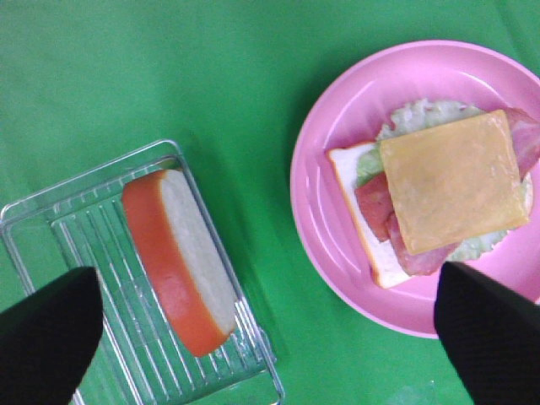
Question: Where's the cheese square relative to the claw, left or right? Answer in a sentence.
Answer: The lateral correction needed for the cheese square is to the right.

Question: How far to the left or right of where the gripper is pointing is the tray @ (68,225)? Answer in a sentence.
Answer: The left-right offset of the tray with respect to the end effector is 0.153 metres to the left.

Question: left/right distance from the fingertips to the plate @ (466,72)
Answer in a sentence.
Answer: The arm's lateral step to align the jaws with the plate is 0.148 metres to the right.

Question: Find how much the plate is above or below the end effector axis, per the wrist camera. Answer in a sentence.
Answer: The up/down offset of the plate from the tool axis, in the gripper's own frame, is 0.040 metres up.

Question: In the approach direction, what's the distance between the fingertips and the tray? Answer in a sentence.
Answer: The tray lies ahead of the gripper tips, along the gripper axis, by 0.196 metres.

